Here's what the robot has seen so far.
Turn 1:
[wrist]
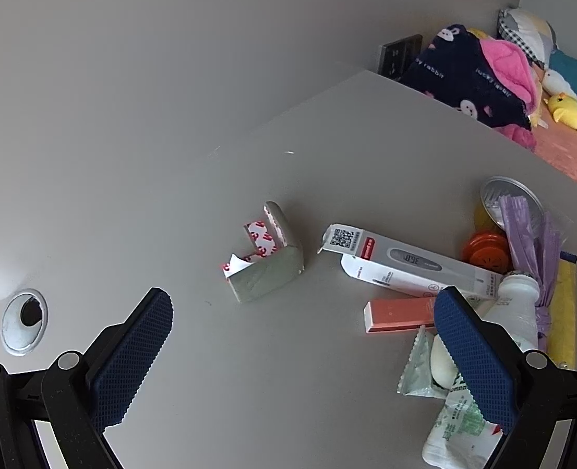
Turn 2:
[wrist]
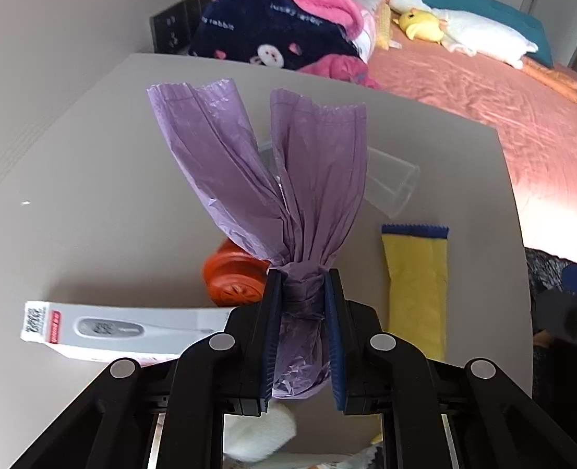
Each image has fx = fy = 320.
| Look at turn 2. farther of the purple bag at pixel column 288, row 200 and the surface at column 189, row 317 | surface at column 189, row 317 |
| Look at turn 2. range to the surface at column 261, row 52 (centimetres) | 42.6 |
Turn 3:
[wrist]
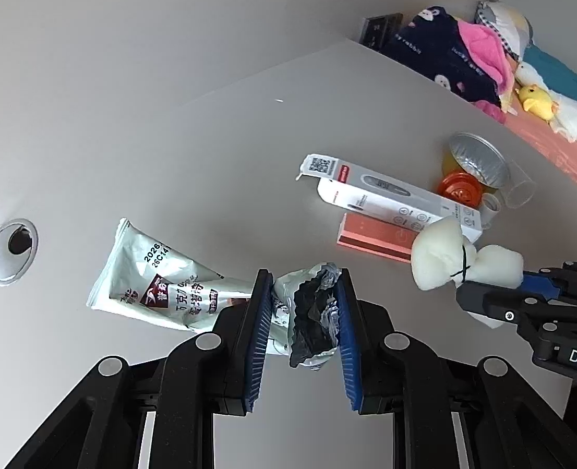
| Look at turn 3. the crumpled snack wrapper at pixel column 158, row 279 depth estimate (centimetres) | 14.6 |
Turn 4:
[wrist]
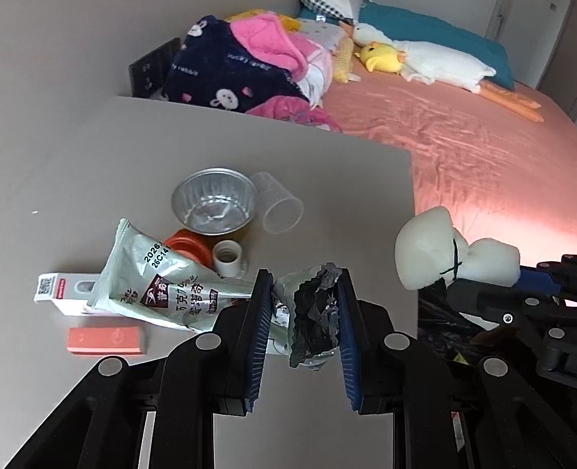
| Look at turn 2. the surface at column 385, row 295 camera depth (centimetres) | 19.8 |
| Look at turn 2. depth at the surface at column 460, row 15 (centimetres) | 106.1 |
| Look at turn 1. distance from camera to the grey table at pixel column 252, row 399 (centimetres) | 19.0 |
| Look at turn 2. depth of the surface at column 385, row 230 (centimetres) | 20.9 |
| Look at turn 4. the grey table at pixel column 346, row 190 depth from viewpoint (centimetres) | 36.4 |
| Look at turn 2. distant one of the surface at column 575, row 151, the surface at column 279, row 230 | surface at column 575, row 151 |
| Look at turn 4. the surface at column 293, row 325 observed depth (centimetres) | 10.9 |
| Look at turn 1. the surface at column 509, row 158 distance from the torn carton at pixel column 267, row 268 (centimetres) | 35.7 |
